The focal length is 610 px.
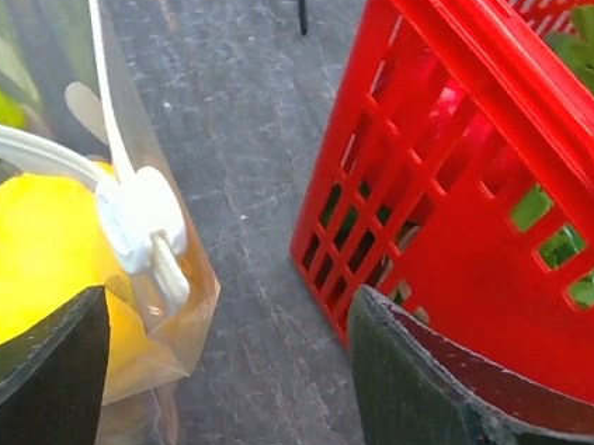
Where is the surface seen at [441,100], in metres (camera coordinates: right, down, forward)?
(0.052, -0.044, 0.227)

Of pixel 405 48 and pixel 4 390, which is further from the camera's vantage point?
pixel 405 48

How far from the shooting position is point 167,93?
1.458 feet

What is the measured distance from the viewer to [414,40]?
22.4 centimetres

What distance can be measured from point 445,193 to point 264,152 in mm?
224

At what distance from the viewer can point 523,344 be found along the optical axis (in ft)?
0.762

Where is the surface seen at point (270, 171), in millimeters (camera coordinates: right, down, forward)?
(-20, -36, 436)

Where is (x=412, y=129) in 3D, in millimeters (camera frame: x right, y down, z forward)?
(44, -36, 242)

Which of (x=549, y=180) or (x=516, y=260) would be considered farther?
(x=516, y=260)

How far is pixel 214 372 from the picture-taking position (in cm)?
34.8

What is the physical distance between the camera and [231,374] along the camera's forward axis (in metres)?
0.351

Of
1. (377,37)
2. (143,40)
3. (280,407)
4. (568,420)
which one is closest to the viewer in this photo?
(568,420)

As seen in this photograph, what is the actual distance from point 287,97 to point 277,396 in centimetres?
23.5

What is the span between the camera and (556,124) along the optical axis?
0.173m

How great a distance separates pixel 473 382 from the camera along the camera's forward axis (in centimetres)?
8.8

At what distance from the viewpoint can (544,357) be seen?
0.225m

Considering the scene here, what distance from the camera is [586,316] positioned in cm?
20.2

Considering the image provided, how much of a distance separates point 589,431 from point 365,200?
230mm

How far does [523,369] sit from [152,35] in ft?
1.203

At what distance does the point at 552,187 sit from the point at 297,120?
30.6 centimetres

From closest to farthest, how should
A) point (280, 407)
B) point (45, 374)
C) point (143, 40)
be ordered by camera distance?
point (45, 374)
point (280, 407)
point (143, 40)

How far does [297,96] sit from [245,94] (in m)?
0.043

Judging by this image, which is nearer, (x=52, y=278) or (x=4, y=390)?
(x=4, y=390)
